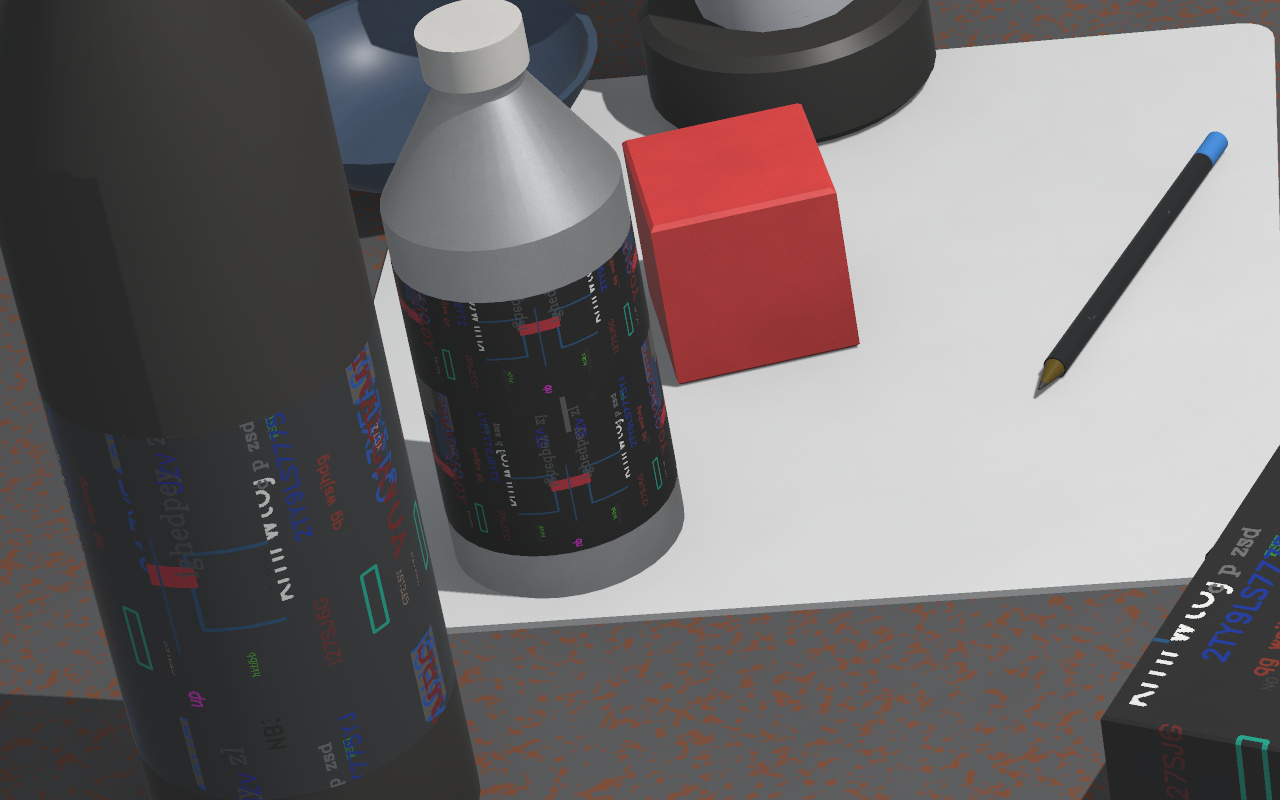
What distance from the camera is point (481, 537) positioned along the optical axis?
132.4 centimetres

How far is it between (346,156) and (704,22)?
130mm

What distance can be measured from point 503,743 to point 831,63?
0.32m

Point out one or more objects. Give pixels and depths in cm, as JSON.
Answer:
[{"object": "pen", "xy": [1132, 258], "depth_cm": 141.8}, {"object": "bottle", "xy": [527, 321], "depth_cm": 127.5}]

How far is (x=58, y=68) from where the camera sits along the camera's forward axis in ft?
3.61

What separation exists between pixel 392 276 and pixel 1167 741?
17.66 inches

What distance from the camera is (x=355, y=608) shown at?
118.4cm

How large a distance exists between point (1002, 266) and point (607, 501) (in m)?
0.19

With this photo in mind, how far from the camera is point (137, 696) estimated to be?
1207mm

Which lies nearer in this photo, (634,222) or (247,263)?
(247,263)

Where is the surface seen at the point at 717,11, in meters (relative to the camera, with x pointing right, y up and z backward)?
(0.026, 0.128, -1.521)

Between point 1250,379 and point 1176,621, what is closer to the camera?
point 1176,621

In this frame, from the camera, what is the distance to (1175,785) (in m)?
1.12

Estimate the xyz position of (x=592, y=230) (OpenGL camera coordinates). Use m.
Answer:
(-0.013, 0.047, -1.272)

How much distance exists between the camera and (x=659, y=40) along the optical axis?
1.52 meters

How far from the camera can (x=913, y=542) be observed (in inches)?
52.04

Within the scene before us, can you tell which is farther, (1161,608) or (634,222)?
(634,222)

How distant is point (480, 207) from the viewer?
4.142 ft
